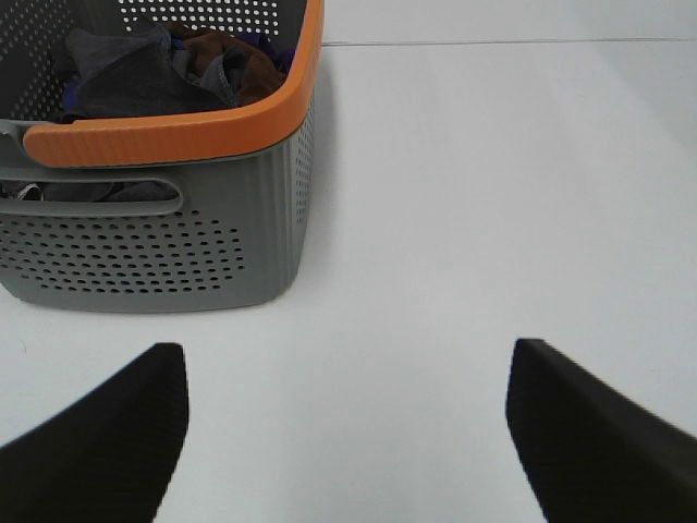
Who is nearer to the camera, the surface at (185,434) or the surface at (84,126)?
The surface at (185,434)

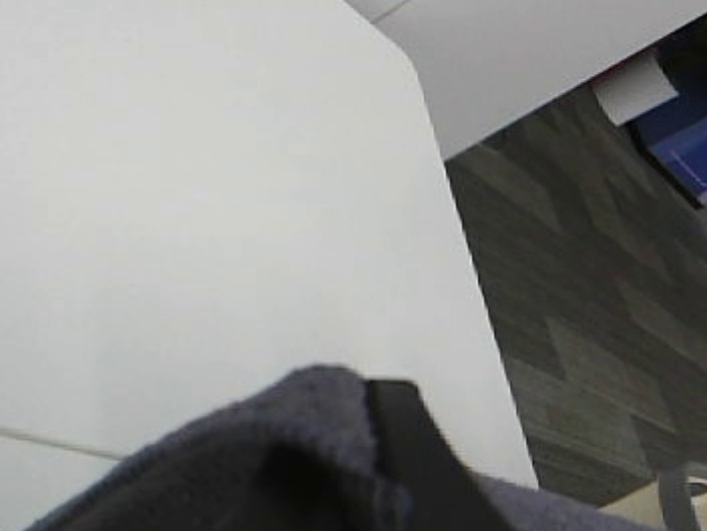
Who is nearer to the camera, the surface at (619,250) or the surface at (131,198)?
The surface at (131,198)

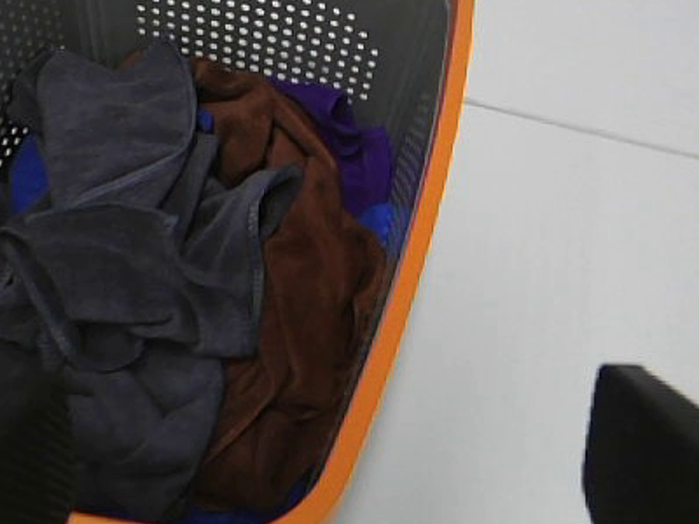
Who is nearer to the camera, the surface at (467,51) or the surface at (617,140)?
The surface at (467,51)

